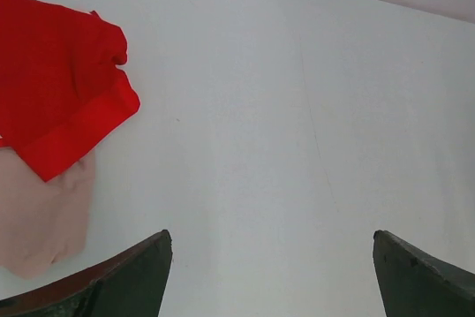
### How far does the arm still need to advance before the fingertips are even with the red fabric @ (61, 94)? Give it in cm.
Approx. 19.6 cm

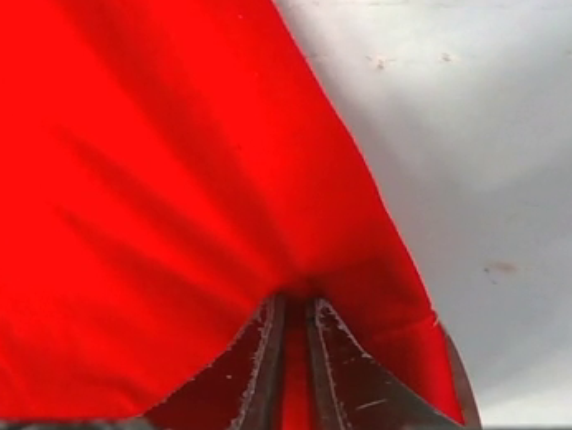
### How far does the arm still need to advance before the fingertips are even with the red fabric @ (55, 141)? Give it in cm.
Approx. 2.4 cm

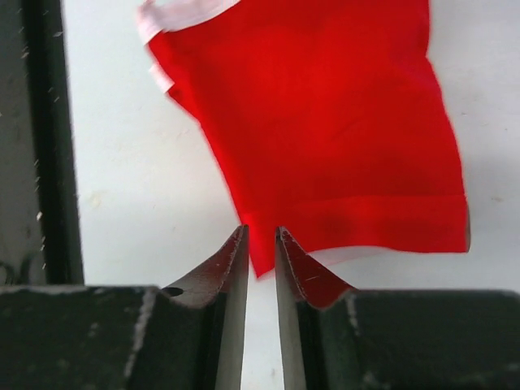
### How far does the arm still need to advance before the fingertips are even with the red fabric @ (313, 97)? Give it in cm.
Approx. 11.2 cm

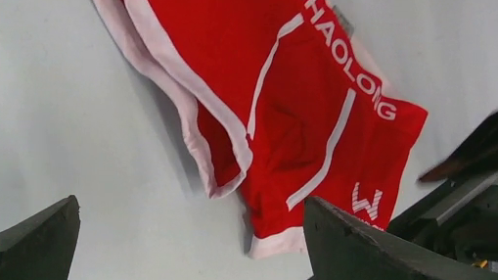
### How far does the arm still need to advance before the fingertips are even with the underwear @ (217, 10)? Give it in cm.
Approx. 18.5 cm

